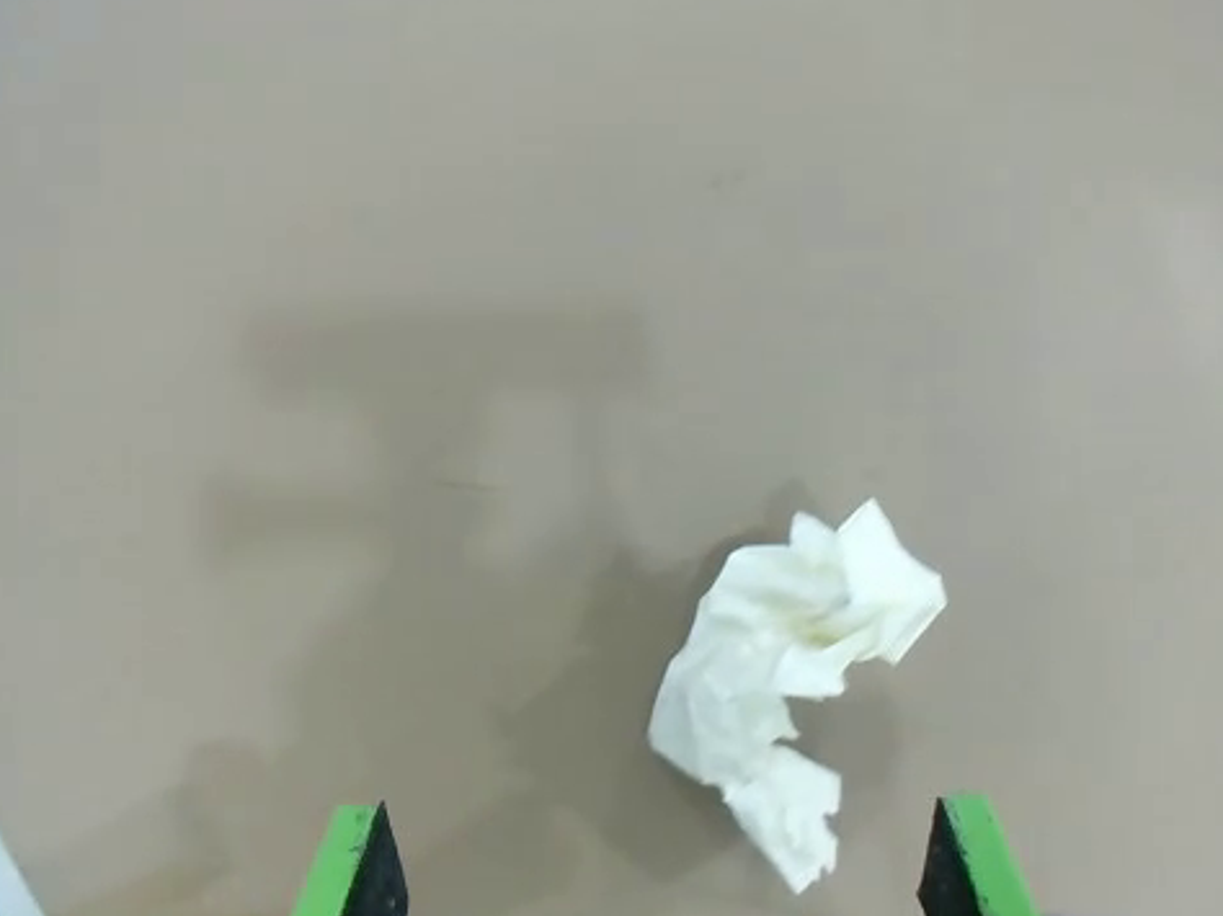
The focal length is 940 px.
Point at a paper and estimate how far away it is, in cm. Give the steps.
Location: (819, 602)
Endpoints: (732, 811), (860, 507)
Span in the image = √((860 − 732)² + (811 − 507)²) = 330 px
Real span ≈ 6.1 cm
Depth = focal length × real span / span in the image = 940 × 6.1 / 330 = 17.4 cm
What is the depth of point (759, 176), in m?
0.19
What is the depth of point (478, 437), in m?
0.18
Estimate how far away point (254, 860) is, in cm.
18.0
